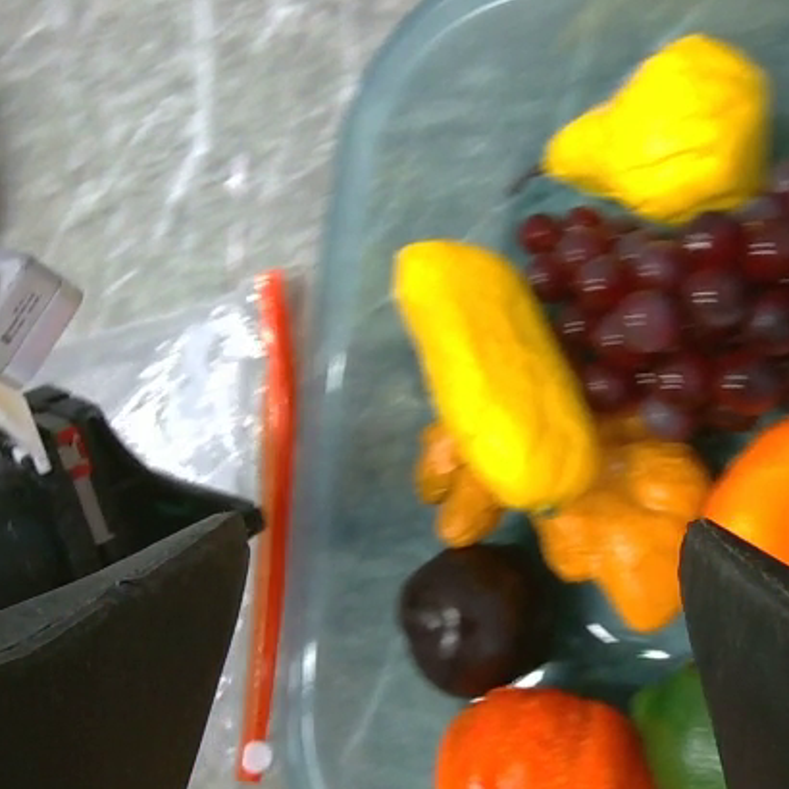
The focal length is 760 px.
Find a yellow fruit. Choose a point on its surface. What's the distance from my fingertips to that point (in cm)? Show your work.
Where the fingertips would meet: pixel (456, 532), depth ~ 14.9 cm
Yellow fruit: pixel (501, 383), depth ~ 26.4 cm
Forward = object depth - fingertip depth = 26.4 - 14.9 = 11.5 cm
Right of the fingertips ~ 1.1 cm
Down from the fingertips ~ -3.7 cm
Distance = sqrt(forward**2 + right**2 + down**2) = sqrt(11.5**2 + 1.1**2 + (-3.7)**2) = 12.1 cm
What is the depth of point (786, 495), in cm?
23.6
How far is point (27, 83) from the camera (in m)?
0.534
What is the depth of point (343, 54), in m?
0.399
